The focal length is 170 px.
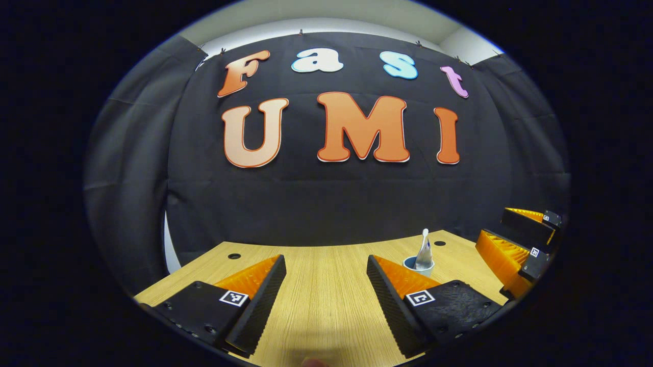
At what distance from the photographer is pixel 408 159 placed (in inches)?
17.47

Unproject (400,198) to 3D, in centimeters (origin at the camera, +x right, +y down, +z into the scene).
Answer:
(22.9, 4.2, 46.5)

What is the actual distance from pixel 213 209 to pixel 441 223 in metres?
0.822

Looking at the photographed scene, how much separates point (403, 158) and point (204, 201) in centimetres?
66.7

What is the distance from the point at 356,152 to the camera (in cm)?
43.2

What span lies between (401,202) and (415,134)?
0.249 m

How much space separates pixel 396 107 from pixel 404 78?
0.551 ft

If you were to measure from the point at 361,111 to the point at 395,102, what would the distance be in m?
0.124

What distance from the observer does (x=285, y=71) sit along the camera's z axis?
398 millimetres

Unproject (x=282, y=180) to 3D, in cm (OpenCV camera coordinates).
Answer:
(-12.2, -1.8, 44.6)

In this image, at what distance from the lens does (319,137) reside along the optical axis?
43.3 cm

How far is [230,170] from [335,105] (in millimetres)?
382

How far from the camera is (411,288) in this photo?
0.068m

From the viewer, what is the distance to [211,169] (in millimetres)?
438

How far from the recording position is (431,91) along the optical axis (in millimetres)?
408

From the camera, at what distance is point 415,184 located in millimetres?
459

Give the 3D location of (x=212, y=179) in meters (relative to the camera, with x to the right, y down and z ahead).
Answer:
(-0.370, -0.025, 0.442)

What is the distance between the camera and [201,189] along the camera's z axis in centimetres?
44.3
